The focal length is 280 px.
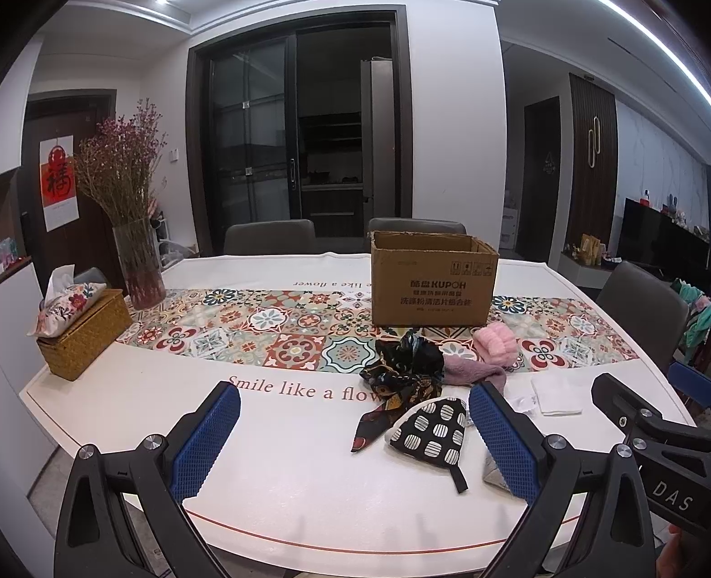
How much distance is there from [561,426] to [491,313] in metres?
0.33

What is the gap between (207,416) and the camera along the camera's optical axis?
7.8 cm

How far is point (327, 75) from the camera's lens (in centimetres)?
286.9

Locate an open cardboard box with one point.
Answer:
(432, 284)

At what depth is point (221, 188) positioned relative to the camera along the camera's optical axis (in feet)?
6.02

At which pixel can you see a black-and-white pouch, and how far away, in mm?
(432,430), 278 mm

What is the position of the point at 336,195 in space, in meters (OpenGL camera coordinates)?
(-0.252, 1.253, -3.574)

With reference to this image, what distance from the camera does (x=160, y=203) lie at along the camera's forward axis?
178.3 centimetres

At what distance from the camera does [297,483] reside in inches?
9.63

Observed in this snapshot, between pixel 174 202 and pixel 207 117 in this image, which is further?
pixel 174 202

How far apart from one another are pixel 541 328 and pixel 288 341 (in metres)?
0.53

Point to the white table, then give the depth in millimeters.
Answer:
[276, 473], 256 millimeters

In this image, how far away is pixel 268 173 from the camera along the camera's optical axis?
1755mm

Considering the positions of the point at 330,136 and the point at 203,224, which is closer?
the point at 203,224

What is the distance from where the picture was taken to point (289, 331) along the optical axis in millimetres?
530

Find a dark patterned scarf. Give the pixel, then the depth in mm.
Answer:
[403,373], 357 mm

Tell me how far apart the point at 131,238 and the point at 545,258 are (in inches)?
138.63

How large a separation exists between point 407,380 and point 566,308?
0.54m

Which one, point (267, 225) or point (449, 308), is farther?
point (267, 225)

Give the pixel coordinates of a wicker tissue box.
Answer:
(80, 331)

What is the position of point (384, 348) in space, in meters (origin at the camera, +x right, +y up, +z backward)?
(0.045, -0.090, -0.417)

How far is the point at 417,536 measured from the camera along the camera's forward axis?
0.18 metres
